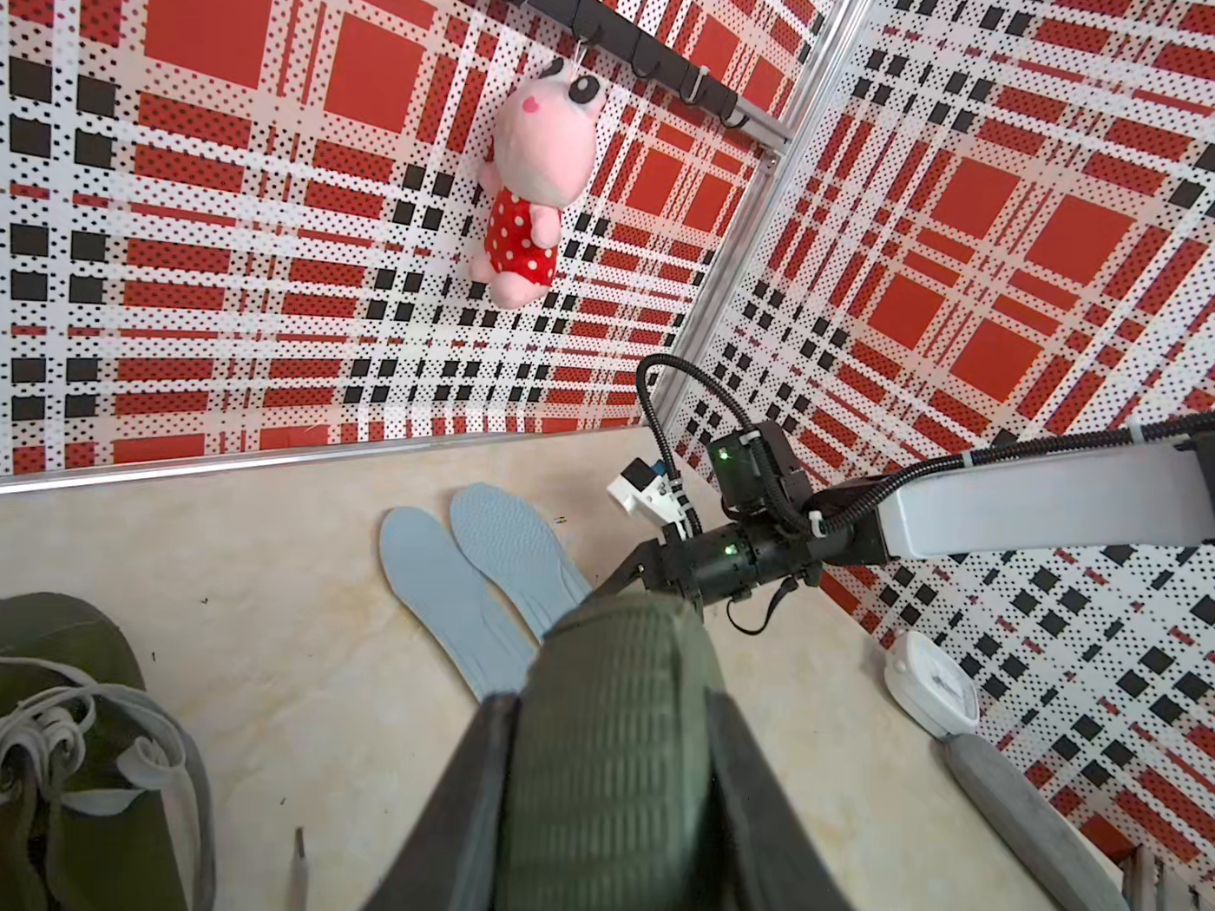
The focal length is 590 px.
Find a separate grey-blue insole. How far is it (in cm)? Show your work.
Location: (435, 580)
Edges: (423, 624), (483, 578)
Apparent size = sqrt((483 - 423)**2 + (624 - 578)**2) = 76 px
Real size ~ 6.4 cm
Depth = focal length * real size / apparent size = 590 * 6.4 / 76 = 49.7 cm
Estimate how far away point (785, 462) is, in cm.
51.2
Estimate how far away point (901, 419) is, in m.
0.75
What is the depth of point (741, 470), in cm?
51.6
